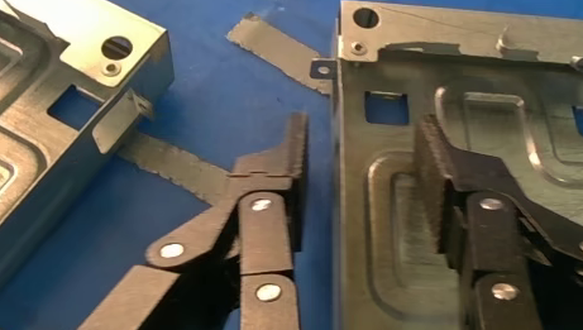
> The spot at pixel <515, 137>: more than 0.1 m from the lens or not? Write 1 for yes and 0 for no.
1
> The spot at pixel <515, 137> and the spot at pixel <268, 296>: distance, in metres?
Approx. 0.114 m
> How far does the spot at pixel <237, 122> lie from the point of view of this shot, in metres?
Approx. 0.199 m
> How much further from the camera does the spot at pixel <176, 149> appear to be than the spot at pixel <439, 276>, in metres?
Approx. 0.041 m
